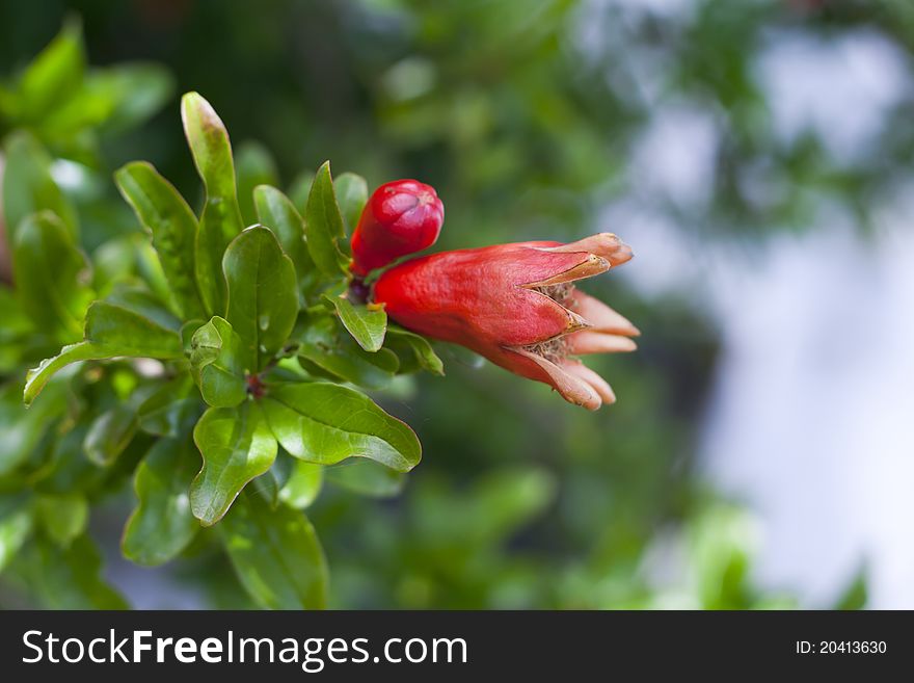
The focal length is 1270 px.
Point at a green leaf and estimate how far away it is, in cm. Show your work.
Position in the image: (218, 196)
Endpoints: (202, 97), (220, 313)
Apparent size = sqrt((220 - 202)**2 + (313 - 97)**2) = 217 px
True size ~ 3.3 cm
Depth = focal length * true size / apparent size = 1270 * 3.3 / 217 = 19.3 cm
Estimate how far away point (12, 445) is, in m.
0.216
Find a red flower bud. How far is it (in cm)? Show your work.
Position in the image: (517, 308)
Endpoints: (378, 279), (638, 333)
Apparent size = sqrt((638 - 378)**2 + (333 - 279)**2) = 266 px
True size ~ 3.7 cm
Depth = focal length * true size / apparent size = 1270 * 3.7 / 266 = 17.7 cm
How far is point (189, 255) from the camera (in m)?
0.202
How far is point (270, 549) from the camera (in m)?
0.200
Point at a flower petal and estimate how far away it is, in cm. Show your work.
Position in the image: (565, 382)
Endpoints: (509, 348), (599, 405)
Apparent size = sqrt((599 - 509)**2 + (405 - 348)**2) = 107 px
True size ~ 1.4 cm
Depth = focal length * true size / apparent size = 1270 * 1.4 / 107 = 16.6 cm
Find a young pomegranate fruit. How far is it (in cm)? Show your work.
Position in the image: (396, 225)
Endpoints: (352, 265), (434, 188)
Apparent size = sqrt((434 - 352)**2 + (265 - 188)**2) = 112 px
True size ~ 1.6 cm
Depth = focal length * true size / apparent size = 1270 * 1.6 / 112 = 18.1 cm
